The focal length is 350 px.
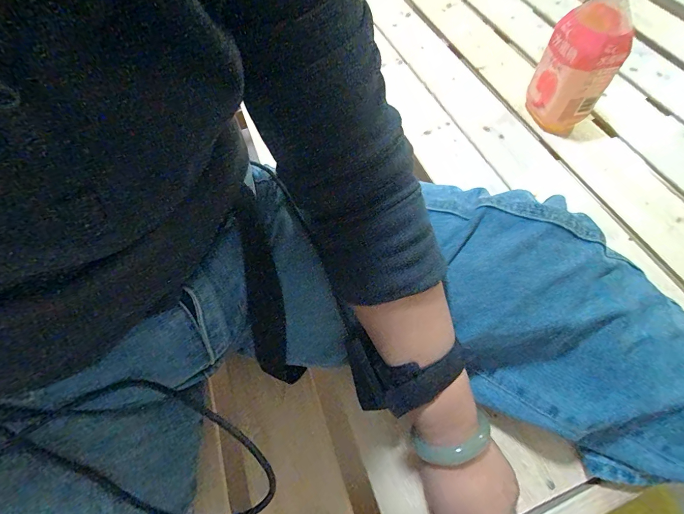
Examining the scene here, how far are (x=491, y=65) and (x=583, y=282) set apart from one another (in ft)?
1.69

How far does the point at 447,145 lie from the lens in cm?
59.6

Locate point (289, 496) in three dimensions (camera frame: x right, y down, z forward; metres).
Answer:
(-0.054, 0.243, 0.369)

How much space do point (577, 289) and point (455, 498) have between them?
7.86 inches

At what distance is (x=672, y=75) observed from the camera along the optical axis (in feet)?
1.99

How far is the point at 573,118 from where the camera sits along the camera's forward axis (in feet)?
1.79

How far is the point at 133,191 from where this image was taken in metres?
0.31

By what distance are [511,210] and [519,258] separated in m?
0.04

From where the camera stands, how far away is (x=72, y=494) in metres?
0.27

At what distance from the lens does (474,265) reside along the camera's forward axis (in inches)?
12.11

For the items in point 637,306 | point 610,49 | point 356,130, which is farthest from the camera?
point 610,49

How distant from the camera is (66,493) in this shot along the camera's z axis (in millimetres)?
272

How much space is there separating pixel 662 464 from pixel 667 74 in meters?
0.68

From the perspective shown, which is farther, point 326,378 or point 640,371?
point 326,378

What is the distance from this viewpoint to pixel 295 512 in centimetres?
36.1

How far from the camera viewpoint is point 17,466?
26.4cm

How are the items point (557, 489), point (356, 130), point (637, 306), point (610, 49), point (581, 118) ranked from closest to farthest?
point (356, 130) → point (637, 306) → point (557, 489) → point (610, 49) → point (581, 118)

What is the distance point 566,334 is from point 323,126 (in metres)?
0.27

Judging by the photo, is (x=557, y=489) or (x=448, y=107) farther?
(x=448, y=107)

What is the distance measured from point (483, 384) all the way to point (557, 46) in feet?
1.59

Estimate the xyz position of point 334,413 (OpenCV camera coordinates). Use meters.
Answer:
(-0.008, 0.176, 0.403)

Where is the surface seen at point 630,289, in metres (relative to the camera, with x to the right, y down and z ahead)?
(0.247, 0.027, 0.298)
